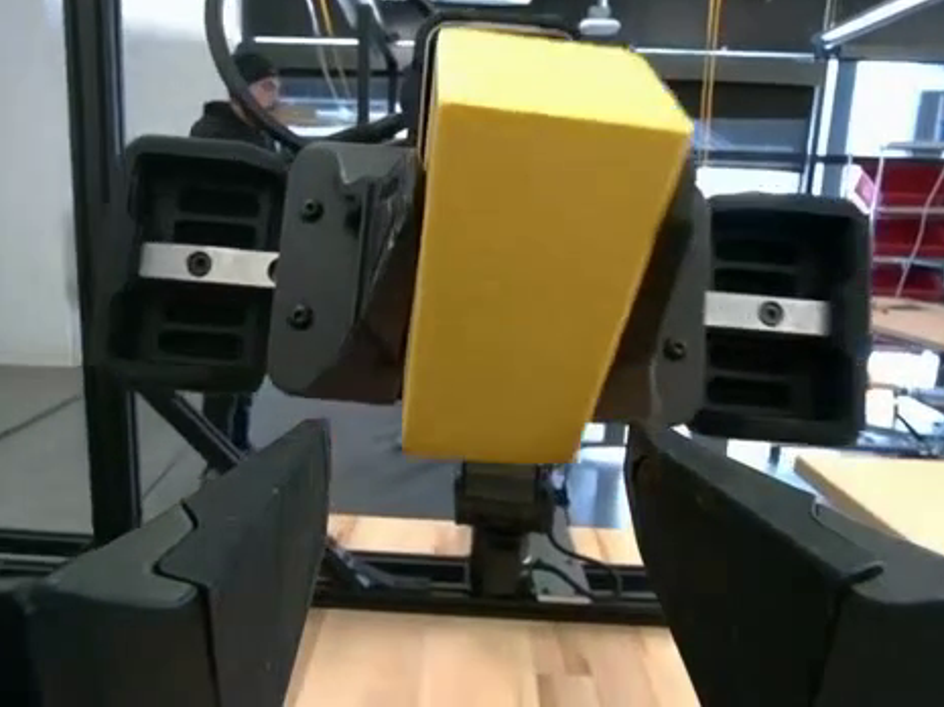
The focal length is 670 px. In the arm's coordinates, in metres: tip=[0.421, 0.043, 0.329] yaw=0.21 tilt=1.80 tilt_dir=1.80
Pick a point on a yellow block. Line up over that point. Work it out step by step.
Yellow block: pixel (559, 137)
Going straight down, the gripper lands at: (494, 448)
Error right in the picture ≈ 0.001 m
Error up in the picture ≈ -0.027 m (measured parallel to the ground, though from here the point appears above the landing spot)
Picture right, in the arm's axes = (cos(yaw), sin(yaw)) = (cos(0.21), sin(0.21)) = (0.978, 0.208)
Picture up, in the arm's axes = (-sin(yaw), cos(yaw)) = (-0.208, 0.978)
Move = error right × picture right + error up × picture up = 0.001 × (0.978, 0.208) + (-0.027) × (-0.208, 0.978) = (0.007, -0.026) m
Target = tip + move = (0.421, 0.043) + (0.007, -0.026) = (0.428, 0.017) m
Length of the move = √(0.007² + (-0.026)²) = 0.027 m
Already lined up (within 0.02 m)? 0.027 ≥ 0.02, so no
